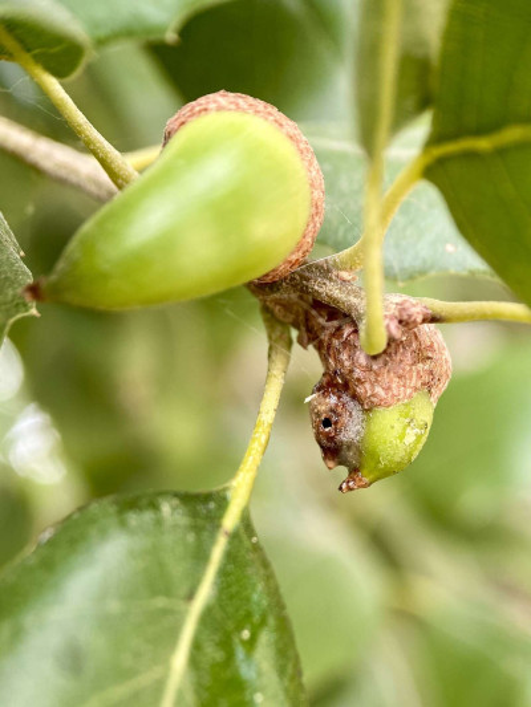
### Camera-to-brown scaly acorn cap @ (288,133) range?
approximately 10.2 cm

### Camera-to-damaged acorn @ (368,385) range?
approximately 10.4 cm

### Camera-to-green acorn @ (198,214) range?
approximately 9.0 cm

